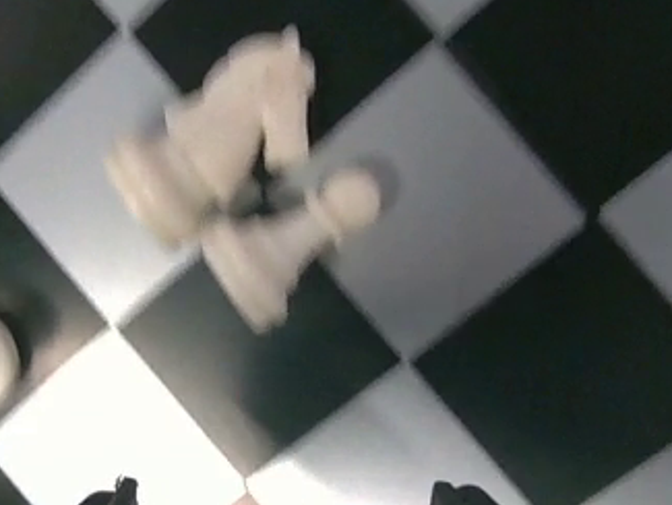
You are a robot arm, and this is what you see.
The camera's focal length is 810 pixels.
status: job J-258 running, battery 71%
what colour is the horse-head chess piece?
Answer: creamy white
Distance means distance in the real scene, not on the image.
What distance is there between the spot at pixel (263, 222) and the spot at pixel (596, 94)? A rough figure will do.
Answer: Estimated: 47 mm.
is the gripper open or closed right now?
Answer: open
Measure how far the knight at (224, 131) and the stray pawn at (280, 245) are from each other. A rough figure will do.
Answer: Roughly 17 mm.
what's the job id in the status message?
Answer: J-258
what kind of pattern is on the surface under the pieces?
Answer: it has a checkered pattern of alternating dark and light squares.
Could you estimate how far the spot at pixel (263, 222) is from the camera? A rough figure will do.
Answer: About 109 mm from the camera.
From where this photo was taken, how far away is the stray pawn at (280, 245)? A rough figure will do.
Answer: Roughly 107 mm.
